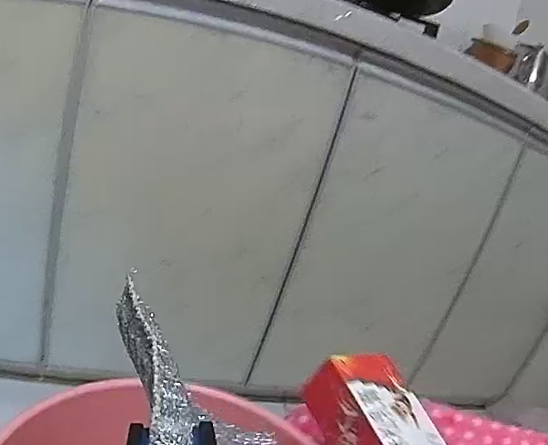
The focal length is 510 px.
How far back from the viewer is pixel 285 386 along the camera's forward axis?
3.293 feet

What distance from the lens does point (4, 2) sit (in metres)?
0.573

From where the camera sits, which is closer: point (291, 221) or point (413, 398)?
point (413, 398)

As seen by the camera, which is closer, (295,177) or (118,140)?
(118,140)

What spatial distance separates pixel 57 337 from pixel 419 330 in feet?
2.370

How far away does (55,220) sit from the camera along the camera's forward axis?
723 millimetres

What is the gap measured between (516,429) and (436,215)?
0.572 meters

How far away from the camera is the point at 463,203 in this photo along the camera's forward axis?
0.923 meters

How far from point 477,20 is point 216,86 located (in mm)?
1060

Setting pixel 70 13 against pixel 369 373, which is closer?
pixel 369 373

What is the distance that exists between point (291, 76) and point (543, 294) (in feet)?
2.667

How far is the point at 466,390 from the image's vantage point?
3.891ft

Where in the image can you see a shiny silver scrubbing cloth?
(158, 379)

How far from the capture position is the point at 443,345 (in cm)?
107.9

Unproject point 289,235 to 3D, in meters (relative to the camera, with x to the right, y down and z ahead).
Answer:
(0.026, 0.022, 0.850)

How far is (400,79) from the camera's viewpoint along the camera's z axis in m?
0.783

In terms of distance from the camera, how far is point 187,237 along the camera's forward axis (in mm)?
800

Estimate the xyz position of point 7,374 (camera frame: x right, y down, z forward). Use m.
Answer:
(-0.494, 0.278, 0.830)
